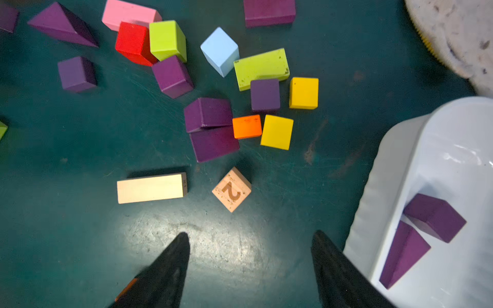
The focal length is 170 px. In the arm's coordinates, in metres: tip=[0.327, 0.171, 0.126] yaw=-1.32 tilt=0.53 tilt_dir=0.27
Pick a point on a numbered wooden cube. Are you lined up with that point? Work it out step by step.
Numbered wooden cube: at (231, 190)
Spot straight below the gripper: (248, 197)
Error right in the picture ≈ -0.017 m
Error up in the picture ≈ 0.014 m
Picture right, in the arm's axes = (cos(yaw), sin(yaw)) = (cos(-1.32), sin(-1.32)) = (0.248, -0.969)
Picture up, in the arm's axes = (-sin(yaw), cos(yaw)) = (0.969, 0.248)
Move = error right · picture right + error up · picture up = -0.017 · (0.248, -0.969) + 0.014 · (0.969, 0.248) = (0.009, 0.020) m
Target = tip + move = (0.327, 0.171) + (0.009, 0.020) = (0.336, 0.191) m
Length of the move = √(0.009² + 0.020²) = 0.022 m
Lined up (within 0.02 m)? 0.022 ≥ 0.02, so no
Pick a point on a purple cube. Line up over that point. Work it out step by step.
Purple cube: at (264, 94)
Spot straight below the gripper: (248, 197)
Error right in the picture ≈ 0.017 m
Error up in the picture ≈ 0.106 m
Picture right, in the arm's axes = (cos(yaw), sin(yaw)) = (cos(-1.32), sin(-1.32)) = (0.248, -0.969)
Picture up, in the arm's axes = (-sin(yaw), cos(yaw)) = (0.969, 0.248)
Move = error right · picture right + error up · picture up = 0.017 · (0.248, -0.969) + 0.106 · (0.969, 0.248) = (0.107, 0.010) m
Target = tip + move = (0.327, 0.171) + (0.107, 0.010) = (0.434, 0.181) m
Length of the move = √(0.107² + 0.010²) = 0.107 m
Lined up to begin with (within 0.02 m)? 0.107 ≥ 0.02, so no
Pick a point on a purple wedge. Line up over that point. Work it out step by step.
Purple wedge: at (404, 253)
Spot straight below the gripper: (248, 197)
Error right in the picture ≈ 0.153 m
Error up in the picture ≈ -0.042 m
Picture right, in the arm's axes = (cos(yaw), sin(yaw)) = (cos(-1.32), sin(-1.32)) = (0.248, -0.969)
Picture up, in the arm's axes = (-sin(yaw), cos(yaw)) = (0.969, 0.248)
Move = error right · picture right + error up · picture up = 0.153 · (0.248, -0.969) + (-0.042) · (0.969, 0.248) = (-0.003, -0.159) m
Target = tip + move = (0.327, 0.171) + (-0.003, -0.159) = (0.324, 0.012) m
Length of the move = √((-0.003)² + (-0.159)²) = 0.159 m
Lined up to begin with (within 0.02 m)? 0.159 ≥ 0.02, so no
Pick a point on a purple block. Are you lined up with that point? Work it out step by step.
Purple block: at (435, 217)
Spot straight below the gripper: (248, 197)
Error right in the picture ≈ 0.185 m
Error up in the picture ≈ -0.010 m
Picture right, in the arm's axes = (cos(yaw), sin(yaw)) = (cos(-1.32), sin(-1.32)) = (0.248, -0.969)
Picture up, in the arm's axes = (-sin(yaw), cos(yaw)) = (0.969, 0.248)
Move = error right · picture right + error up · picture up = 0.185 · (0.248, -0.969) + (-0.010) · (0.969, 0.248) = (0.036, -0.182) m
Target = tip + move = (0.327, 0.171) + (0.036, -0.182) = (0.363, -0.011) m
Length of the move = √(0.036² + (-0.182)²) = 0.186 m
Lined up (within 0.02 m)? 0.186 ≥ 0.02, so no
